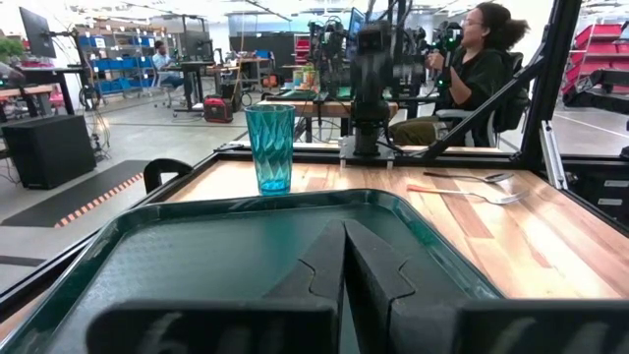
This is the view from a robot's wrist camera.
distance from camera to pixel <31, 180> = 2.50 m
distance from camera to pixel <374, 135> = 0.73 m
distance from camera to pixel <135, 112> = 5.27 m
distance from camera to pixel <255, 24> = 4.85 m
